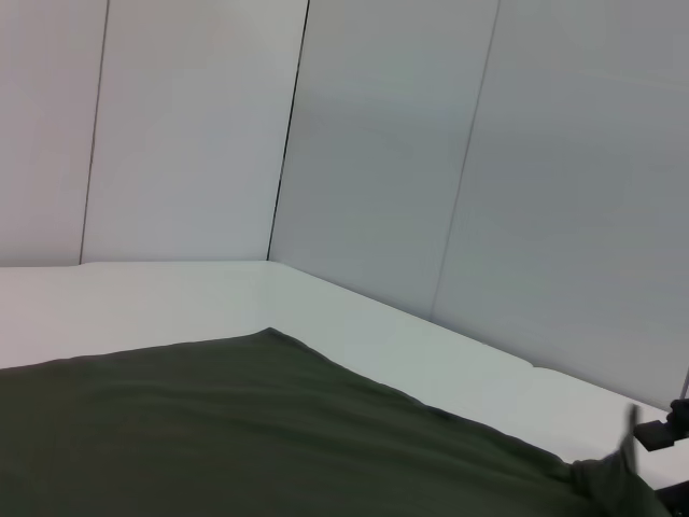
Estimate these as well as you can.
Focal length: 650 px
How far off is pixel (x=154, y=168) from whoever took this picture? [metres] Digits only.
1.067
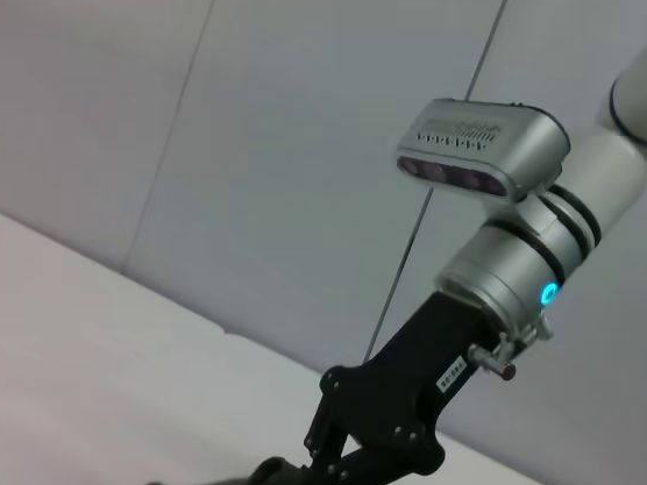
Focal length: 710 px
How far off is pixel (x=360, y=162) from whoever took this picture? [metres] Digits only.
0.912
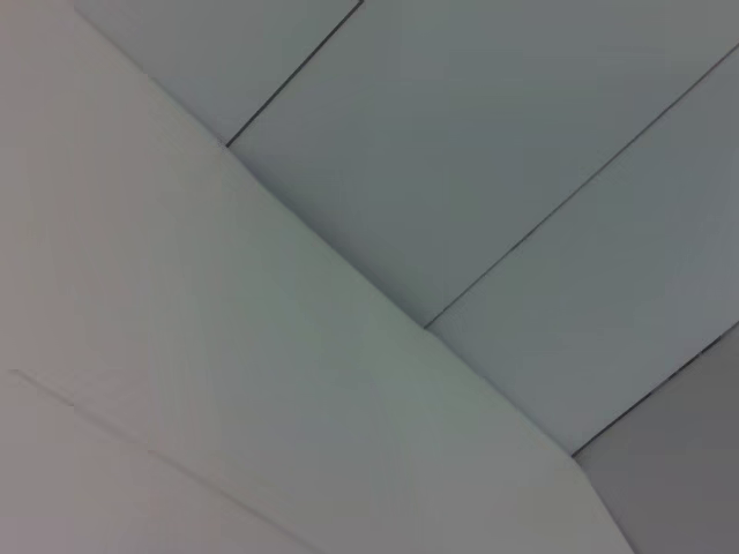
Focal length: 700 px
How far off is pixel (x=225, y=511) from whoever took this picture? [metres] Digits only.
0.351
